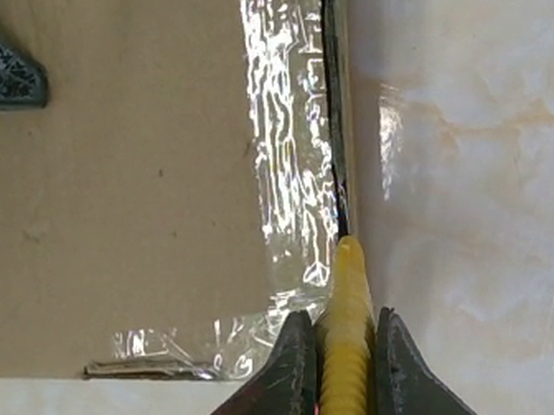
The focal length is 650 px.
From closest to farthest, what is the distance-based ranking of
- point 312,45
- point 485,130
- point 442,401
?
1. point 442,401
2. point 312,45
3. point 485,130

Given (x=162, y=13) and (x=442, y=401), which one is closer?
(x=442, y=401)

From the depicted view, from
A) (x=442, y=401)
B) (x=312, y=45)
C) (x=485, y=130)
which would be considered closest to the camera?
(x=442, y=401)

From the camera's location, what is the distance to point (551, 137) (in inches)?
7.90

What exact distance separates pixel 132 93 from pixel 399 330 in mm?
118

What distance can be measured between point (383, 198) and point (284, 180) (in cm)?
4.2

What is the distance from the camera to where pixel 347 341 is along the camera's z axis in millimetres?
123

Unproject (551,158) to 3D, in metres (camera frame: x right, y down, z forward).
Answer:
(0.089, -0.016, 0.201)

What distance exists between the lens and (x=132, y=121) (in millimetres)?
205

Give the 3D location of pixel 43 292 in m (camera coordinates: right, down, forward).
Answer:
(-0.075, 0.028, 0.222)

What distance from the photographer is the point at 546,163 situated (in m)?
0.202

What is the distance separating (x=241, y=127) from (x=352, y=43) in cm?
5.0

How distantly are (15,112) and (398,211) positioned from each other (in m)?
0.126

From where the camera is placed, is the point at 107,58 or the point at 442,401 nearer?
the point at 442,401

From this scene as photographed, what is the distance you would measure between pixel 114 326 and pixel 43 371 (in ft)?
0.105

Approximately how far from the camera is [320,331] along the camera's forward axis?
0.426 feet

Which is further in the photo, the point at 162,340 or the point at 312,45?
the point at 162,340

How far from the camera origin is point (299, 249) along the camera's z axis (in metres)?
0.195

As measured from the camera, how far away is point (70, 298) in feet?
0.721

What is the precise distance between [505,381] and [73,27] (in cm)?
18.1

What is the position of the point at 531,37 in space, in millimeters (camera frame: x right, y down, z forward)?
(81, -54, 198)

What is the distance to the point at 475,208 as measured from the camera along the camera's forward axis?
8.29 inches

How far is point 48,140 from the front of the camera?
21.5 centimetres
